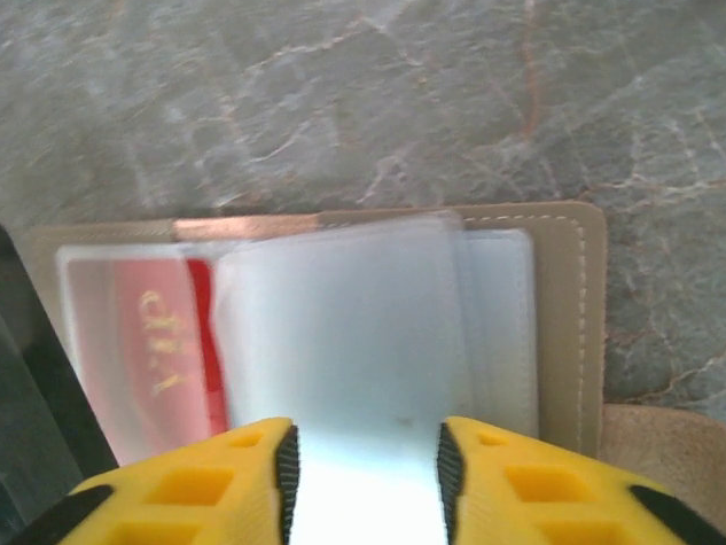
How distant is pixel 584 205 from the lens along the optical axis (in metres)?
0.085

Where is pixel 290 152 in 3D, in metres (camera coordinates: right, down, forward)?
(-0.017, -0.029, 0.107)

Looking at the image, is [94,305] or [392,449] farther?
[94,305]

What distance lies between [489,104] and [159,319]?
0.095m

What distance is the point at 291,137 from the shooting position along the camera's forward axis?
0.348 feet

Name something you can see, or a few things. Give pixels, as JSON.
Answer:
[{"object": "clear sleeve page", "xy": [340, 329]}]

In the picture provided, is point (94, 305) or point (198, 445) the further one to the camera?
point (94, 305)

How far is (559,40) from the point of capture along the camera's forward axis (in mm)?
82

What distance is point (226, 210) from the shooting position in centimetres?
11.7

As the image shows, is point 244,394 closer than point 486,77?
No

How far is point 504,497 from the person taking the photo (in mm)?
61

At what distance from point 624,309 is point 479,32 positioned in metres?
0.061

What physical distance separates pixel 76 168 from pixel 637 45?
14.7 centimetres

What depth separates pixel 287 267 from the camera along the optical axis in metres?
0.097

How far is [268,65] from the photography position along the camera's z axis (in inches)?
4.13

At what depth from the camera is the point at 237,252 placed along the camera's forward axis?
0.104 metres

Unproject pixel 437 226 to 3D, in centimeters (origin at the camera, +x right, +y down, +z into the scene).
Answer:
(1.4, -0.9, 8.5)

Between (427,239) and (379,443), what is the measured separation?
46 mm
